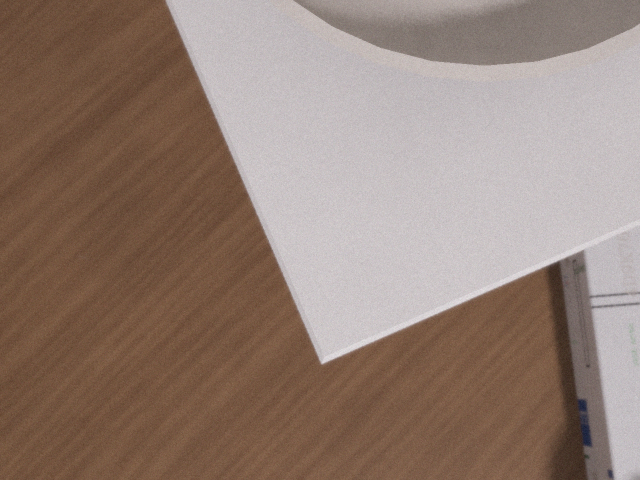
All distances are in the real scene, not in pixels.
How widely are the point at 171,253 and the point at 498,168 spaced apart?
26.8cm

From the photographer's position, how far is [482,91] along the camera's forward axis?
0.576 feet

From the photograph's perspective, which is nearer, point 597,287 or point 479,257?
point 479,257

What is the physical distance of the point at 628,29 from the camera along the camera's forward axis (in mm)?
153

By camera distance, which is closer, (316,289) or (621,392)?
(316,289)

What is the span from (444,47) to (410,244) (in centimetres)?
3.9

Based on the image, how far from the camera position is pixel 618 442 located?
0.36 meters

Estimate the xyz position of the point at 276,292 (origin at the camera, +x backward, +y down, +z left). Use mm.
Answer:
(-413, 26, 21)

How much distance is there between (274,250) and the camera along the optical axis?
0.559 feet

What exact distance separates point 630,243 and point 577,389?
0.08 meters

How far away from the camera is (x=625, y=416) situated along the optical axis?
0.37 metres

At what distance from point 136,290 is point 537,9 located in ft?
0.94

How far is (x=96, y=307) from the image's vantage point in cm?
41.2

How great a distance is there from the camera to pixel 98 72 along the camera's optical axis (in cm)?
43.1

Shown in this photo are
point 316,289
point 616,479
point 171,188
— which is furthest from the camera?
point 171,188

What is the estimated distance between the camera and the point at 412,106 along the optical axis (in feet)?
0.57

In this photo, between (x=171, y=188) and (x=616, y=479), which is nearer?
(x=616, y=479)

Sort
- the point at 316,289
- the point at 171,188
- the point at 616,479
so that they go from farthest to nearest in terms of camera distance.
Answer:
the point at 171,188, the point at 616,479, the point at 316,289

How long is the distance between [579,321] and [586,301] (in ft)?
0.05

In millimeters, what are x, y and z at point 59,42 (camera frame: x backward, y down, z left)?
(-434, -102, 134)

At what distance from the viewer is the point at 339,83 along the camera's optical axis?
176mm

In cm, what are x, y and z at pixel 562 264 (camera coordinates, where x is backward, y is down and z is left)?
(-41.2, 1.2, -11.9)
